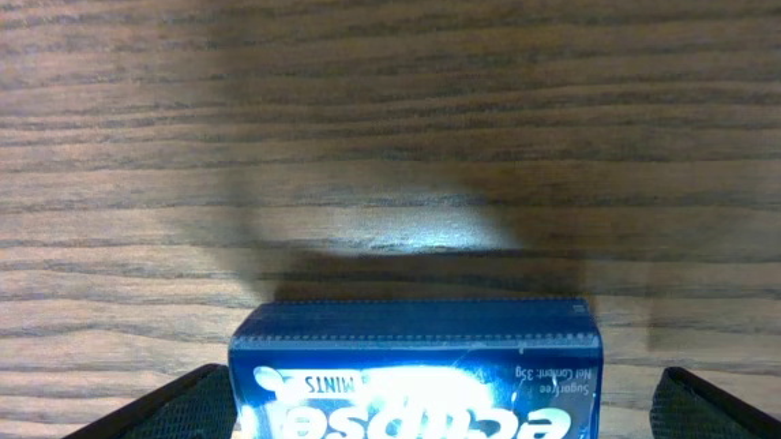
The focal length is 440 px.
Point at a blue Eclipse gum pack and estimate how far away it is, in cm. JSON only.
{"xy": [443, 389], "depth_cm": 9.0}
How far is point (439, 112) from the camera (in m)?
0.093
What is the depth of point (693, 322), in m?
0.104
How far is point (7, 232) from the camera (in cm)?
11.4
